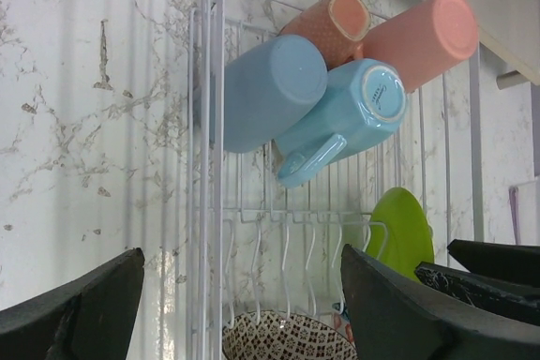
Which side of the gripper, left or right, faces toward the light-blue mug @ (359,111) in the camera image?
[A] left [B] right
Answer: [B]
With columns numbered from the left edge, is the column shift that would bring the light-blue mug to the centre positive or negative?
[A] negative [B] positive
Answer: [A]
To set a sponge in the opposite half of the image from the part of the lime-green plate @ (410,247), should the robot put it in the right or left half?
[A] left [B] right
Answer: [A]
Moving sideways, through which edge could the lime-green plate @ (410,247) leave the frame after the shorter trip: left or right?
[A] right [B] left
Answer: [A]
